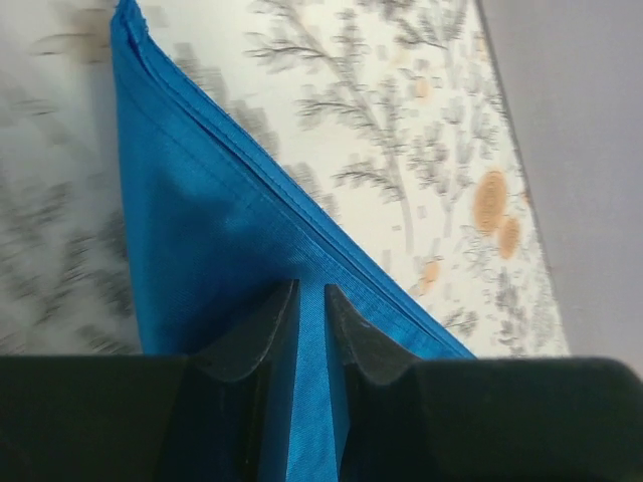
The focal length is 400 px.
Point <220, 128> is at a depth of 11.5 centimeters.
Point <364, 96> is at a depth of 15.9 centimeters.
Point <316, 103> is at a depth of 14.5 centimeters.
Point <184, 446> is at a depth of 3.5 centimeters.
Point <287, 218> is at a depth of 13.6 centimeters.
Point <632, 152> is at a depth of 23.6 centimeters.
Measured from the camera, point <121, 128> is 10.4 centimeters away.
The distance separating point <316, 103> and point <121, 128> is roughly 7.0 centimeters.
